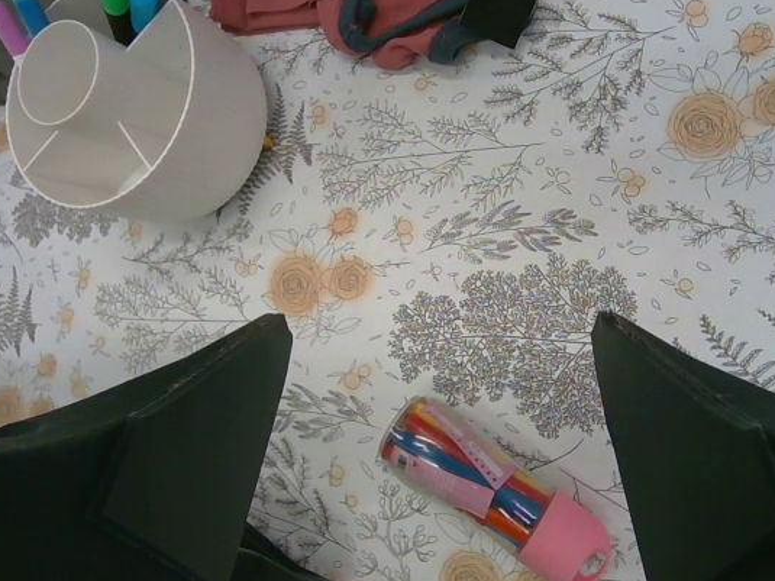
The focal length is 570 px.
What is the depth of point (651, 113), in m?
0.335
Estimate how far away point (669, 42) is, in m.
0.335
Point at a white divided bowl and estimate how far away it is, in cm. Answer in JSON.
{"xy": [147, 131], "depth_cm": 34.5}
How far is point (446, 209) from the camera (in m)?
0.367
